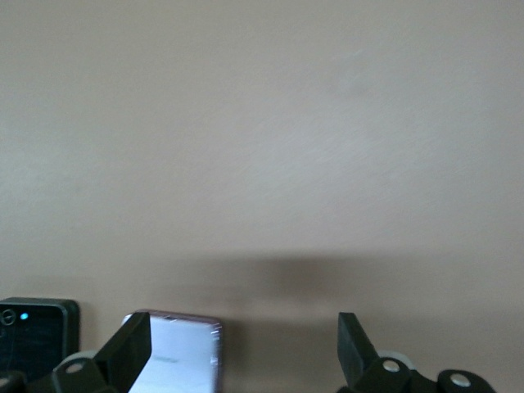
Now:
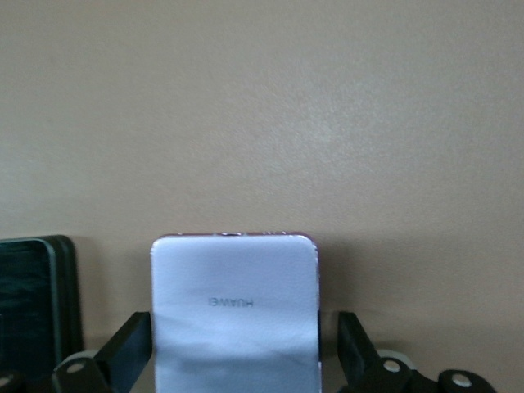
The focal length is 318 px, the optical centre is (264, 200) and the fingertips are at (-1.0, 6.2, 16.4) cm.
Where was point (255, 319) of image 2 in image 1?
[177, 371]
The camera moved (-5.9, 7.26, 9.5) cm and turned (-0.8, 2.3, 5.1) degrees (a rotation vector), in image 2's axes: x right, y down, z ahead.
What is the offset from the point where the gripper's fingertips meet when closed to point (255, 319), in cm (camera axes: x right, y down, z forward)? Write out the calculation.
In image 1: (177, 371)
Lens distortion: small
With the camera's turn undone = (177, 371) rotated by (0.8, -2.3, -5.1) degrees = (179, 375)
Disparity in x = 179 - 255 = -76 px
Pixels from centre = 179 - 264 = -85 px
Depth = (focal length × move right - pixels from centre × move ahead) / disparity = (318 × (-5.9) - (-85) × 9.5) / (-76) = (-1876.2 - (-807.5)) / (-76) = -1068.7 / (-76) = 14.1 cm
Right of the camera = (x - centre x) × depth / focal length = (255 - 264) × 14.1 / 318 = -0.4 cm
Down from the camera = (y - centre y) × depth / focal length = (319 - 200) × 14.1 / 318 = 5.3 cm
Offset = (right, down, depth) - fingertips = (-0.4, 5.3, 14.1) - (-1.0, 6.2, 16.4) = (0.6, -0.9, -2.3) cm
Between the fingers? maybe
